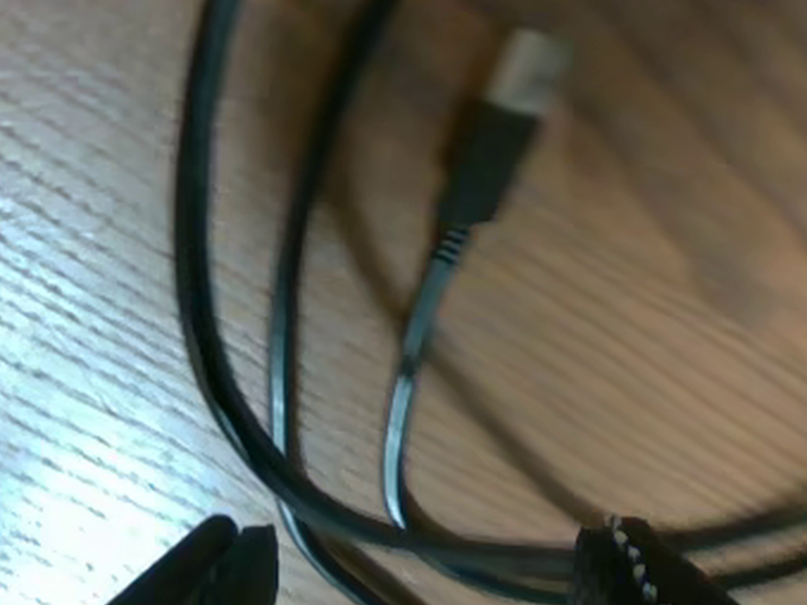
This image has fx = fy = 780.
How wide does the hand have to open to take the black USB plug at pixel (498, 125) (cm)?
The black USB plug at pixel (498, 125): about 1.2 centimetres.
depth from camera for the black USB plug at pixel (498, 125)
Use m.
Approximately 0.135 metres.
